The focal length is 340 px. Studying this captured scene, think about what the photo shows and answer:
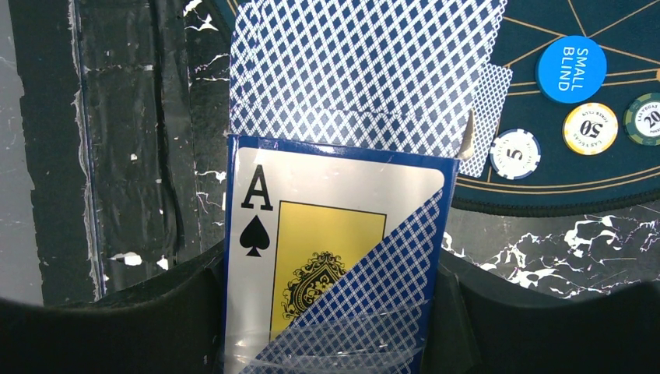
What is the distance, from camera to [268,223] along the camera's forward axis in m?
0.098

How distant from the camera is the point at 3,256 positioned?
302 mm

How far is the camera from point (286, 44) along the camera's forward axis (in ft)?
0.306

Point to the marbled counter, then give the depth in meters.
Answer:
(140, 156), 0.292 meters

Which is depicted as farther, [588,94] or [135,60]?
[135,60]

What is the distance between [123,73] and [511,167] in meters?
0.332

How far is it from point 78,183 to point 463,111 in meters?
0.327

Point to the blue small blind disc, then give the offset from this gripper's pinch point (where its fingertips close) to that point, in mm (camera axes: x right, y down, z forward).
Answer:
(573, 68), offset (187, -112, 105)

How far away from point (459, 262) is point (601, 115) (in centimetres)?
24.7

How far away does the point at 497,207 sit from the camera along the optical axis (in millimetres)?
273

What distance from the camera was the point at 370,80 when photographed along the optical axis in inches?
3.59

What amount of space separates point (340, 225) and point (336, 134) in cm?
2.6

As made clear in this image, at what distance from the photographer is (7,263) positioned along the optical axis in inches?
11.92

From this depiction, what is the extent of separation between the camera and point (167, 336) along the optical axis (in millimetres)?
70

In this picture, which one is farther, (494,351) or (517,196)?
(517,196)

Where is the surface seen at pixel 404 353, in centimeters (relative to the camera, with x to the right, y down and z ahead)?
(2.1, 4.7, 9.8)

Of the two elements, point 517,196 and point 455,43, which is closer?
point 455,43

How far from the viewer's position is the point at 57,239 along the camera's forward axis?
29.8cm

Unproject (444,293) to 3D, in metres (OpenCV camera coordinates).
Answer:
(0.030, 0.027, 0.089)
